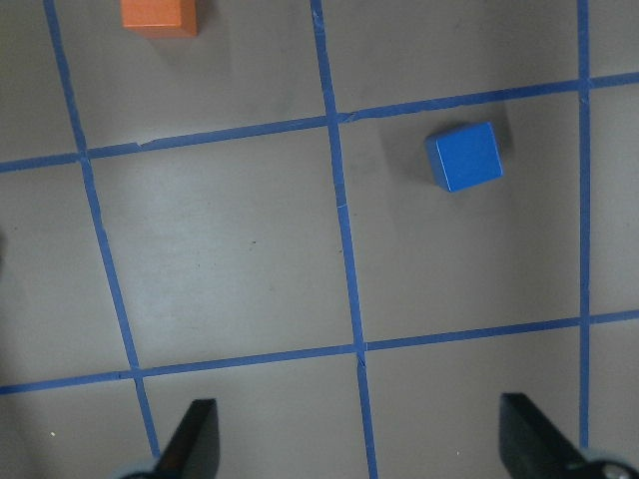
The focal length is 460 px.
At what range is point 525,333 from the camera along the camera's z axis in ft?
1.612

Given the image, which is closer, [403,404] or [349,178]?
[349,178]

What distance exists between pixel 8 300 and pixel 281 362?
0.977ft

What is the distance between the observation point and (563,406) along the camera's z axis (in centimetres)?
51.1

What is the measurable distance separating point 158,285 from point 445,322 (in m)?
0.305

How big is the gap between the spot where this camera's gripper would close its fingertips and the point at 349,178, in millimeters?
318

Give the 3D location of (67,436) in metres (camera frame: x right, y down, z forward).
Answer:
(-0.296, 0.230, 0.527)

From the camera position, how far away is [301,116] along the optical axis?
1.451 ft

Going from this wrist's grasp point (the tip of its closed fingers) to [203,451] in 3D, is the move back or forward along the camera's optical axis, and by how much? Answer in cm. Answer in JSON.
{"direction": "back", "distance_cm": 3.2}

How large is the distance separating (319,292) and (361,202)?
0.346 feet

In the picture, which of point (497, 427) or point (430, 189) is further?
point (497, 427)

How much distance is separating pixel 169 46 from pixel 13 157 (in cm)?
19.2

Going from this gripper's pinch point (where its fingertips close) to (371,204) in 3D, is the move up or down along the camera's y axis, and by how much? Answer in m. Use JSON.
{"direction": "up", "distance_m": 0.092}

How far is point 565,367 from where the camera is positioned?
0.500 meters

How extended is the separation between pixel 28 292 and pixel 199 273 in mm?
184

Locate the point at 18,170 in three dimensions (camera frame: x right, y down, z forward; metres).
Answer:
(-0.305, -0.066, 0.457)

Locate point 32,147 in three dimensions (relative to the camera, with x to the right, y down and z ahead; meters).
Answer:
(-0.288, -0.088, 0.452)

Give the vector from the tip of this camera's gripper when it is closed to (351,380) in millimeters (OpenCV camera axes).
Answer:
(18, 98, 347)

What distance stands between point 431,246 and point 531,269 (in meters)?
0.107

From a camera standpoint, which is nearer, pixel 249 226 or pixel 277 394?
pixel 249 226

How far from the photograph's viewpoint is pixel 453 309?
0.486 metres

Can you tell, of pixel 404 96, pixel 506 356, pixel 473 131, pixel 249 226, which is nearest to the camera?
pixel 473 131

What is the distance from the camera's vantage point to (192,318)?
492 millimetres

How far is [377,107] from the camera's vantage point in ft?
1.442

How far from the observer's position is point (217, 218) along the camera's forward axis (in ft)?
1.529

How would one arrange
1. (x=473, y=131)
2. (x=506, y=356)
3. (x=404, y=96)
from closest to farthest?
1. (x=473, y=131)
2. (x=404, y=96)
3. (x=506, y=356)

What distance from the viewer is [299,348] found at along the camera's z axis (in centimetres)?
49.9
